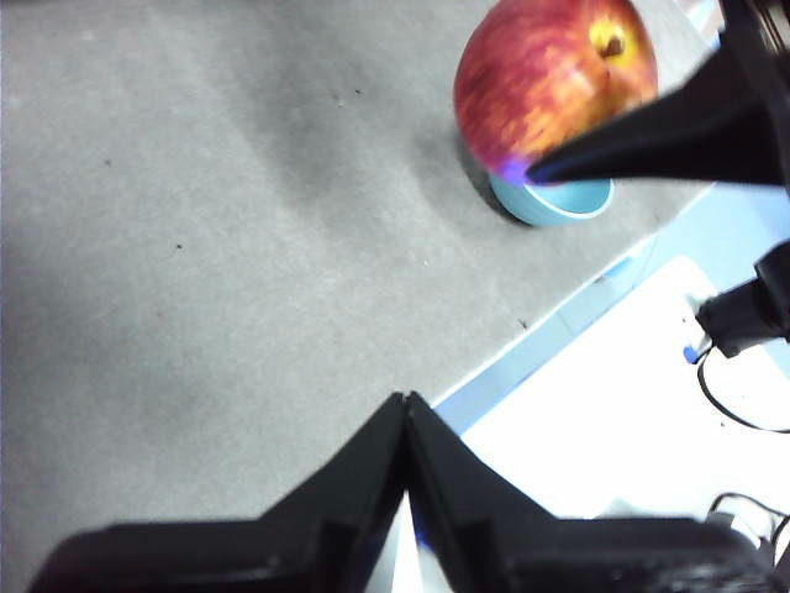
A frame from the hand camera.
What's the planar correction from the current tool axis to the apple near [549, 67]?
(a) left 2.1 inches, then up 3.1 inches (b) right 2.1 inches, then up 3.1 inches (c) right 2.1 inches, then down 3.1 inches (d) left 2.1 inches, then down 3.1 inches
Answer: b
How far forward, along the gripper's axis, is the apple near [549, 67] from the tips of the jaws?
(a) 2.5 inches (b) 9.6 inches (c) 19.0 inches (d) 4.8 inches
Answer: d
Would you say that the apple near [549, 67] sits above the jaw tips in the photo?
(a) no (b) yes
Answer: b
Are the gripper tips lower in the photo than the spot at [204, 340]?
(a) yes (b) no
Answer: a
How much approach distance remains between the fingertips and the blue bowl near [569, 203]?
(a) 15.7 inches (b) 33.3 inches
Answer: a
